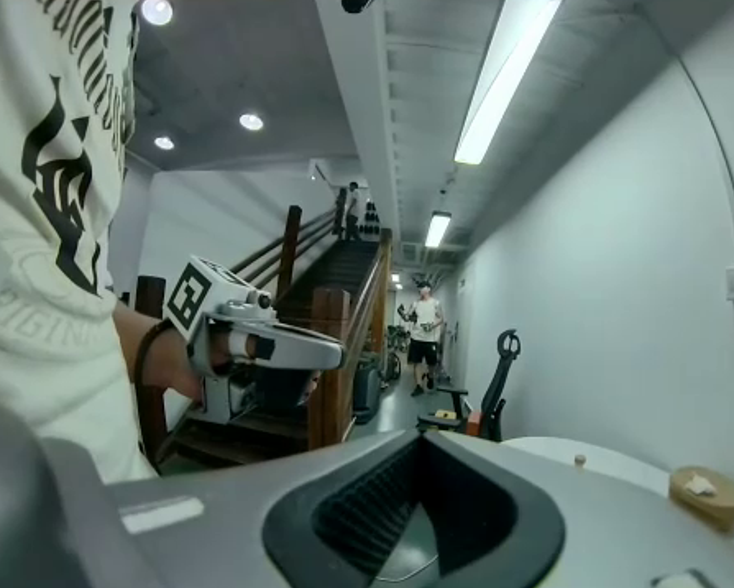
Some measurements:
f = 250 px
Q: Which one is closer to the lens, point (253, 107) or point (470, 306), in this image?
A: point (470, 306)
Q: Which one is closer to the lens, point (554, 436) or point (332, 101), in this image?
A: point (554, 436)
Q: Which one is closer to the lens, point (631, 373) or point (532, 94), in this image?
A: point (631, 373)
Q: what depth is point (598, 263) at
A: 32.8 in
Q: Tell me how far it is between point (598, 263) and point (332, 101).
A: 193.8 in
